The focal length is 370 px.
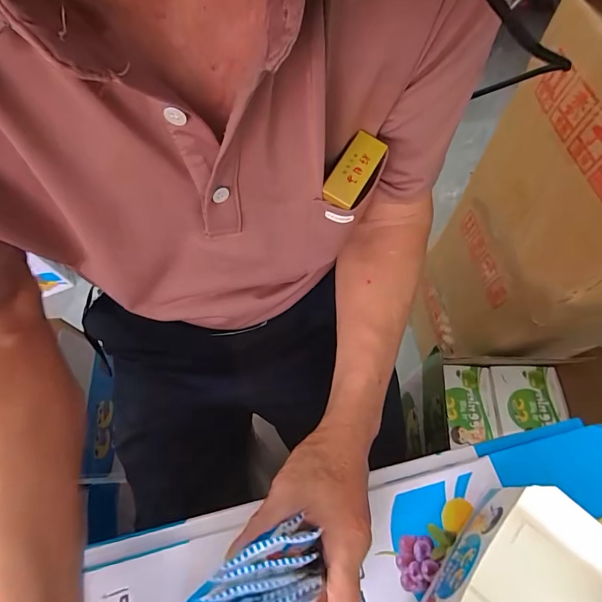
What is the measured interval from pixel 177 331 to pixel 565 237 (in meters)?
0.462

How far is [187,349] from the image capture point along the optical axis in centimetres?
48.6

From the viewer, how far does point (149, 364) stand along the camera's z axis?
0.464 metres

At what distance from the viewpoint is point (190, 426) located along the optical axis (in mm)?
466

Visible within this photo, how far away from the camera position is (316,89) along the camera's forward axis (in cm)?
19.4

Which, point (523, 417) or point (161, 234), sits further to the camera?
point (523, 417)

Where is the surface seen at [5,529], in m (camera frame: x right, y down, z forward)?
(-0.183, 0.142, 0.229)

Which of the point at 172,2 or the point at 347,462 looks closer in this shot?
the point at 172,2

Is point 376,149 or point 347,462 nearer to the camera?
point 376,149

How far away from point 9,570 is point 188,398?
0.259m

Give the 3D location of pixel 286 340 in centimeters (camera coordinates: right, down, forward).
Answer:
(-2.0, 5.2, 49.0)

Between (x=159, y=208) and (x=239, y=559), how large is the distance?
8.82 inches

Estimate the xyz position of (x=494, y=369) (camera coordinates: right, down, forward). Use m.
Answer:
(0.323, 0.115, 0.615)

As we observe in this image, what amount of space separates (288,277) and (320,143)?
0.133 meters

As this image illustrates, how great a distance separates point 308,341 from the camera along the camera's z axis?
1.588 feet

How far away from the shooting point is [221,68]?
0.183 meters

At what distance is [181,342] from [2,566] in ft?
0.936

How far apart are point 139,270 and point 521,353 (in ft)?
1.836

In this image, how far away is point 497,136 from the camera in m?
0.477

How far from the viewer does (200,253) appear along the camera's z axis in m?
0.283

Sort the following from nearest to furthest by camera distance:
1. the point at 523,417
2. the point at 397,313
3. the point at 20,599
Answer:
the point at 20,599, the point at 397,313, the point at 523,417

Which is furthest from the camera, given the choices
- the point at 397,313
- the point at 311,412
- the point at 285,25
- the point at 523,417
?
the point at 523,417

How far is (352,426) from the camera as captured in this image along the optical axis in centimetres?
30.5
